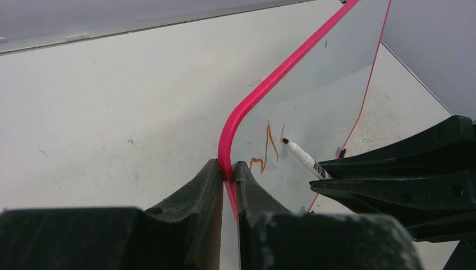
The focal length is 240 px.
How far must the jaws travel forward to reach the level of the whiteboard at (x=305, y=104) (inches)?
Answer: 2.8in
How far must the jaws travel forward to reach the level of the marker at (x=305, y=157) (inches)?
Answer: 1.5in
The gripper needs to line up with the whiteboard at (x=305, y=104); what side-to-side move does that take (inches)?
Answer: right by 2.5in
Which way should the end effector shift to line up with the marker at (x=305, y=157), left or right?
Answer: right
